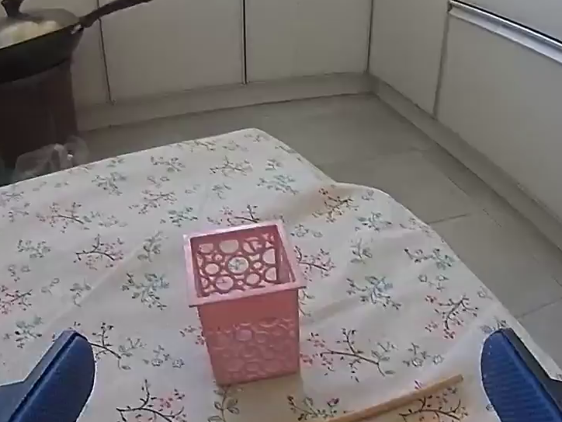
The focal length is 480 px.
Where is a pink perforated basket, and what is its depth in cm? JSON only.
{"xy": [249, 332], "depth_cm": 32.8}
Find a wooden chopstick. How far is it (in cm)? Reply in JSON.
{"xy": [452, 381], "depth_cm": 35.0}
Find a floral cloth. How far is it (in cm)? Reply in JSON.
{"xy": [81, 247], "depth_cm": 48.3}
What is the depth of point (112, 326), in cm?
40.7
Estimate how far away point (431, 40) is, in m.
1.153
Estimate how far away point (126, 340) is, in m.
0.394
